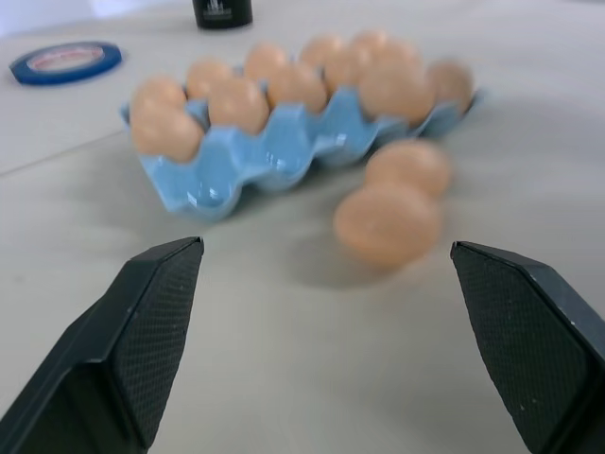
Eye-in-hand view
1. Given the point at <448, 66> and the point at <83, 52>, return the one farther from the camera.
The point at <83, 52>
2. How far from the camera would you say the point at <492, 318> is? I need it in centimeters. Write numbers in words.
Eight centimetres
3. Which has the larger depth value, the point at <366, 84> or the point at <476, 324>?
The point at <366, 84>
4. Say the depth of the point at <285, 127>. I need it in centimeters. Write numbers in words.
Twenty-three centimetres
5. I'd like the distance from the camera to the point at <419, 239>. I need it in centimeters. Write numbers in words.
Seventeen centimetres
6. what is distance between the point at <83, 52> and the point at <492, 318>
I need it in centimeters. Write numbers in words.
Fifty-seven centimetres
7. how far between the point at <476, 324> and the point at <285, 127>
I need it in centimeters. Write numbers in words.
Seventeen centimetres
